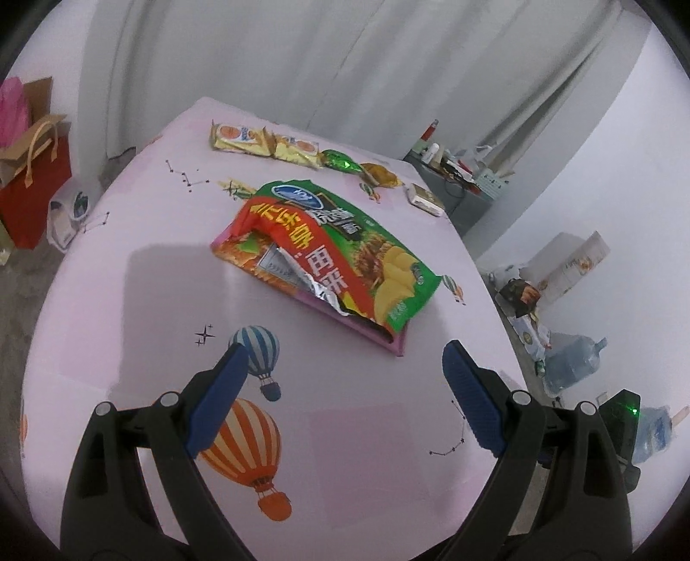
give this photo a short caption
snack packets on a balloon-print table
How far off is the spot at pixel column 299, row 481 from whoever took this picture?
Approximately 139 mm.
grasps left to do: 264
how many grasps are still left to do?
there are 264 grasps left to do.
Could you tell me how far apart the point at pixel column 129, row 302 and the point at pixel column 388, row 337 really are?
Approximately 228 mm.
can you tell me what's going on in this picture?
a gripper with two dark fingers is held over a pale pink table with colorful snack packets on it, with a curtain behind and bags and plastic bottles on the floor around it.
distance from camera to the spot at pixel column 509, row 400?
Approximately 65 mm.
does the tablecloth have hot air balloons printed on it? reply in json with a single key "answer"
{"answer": "yes"}
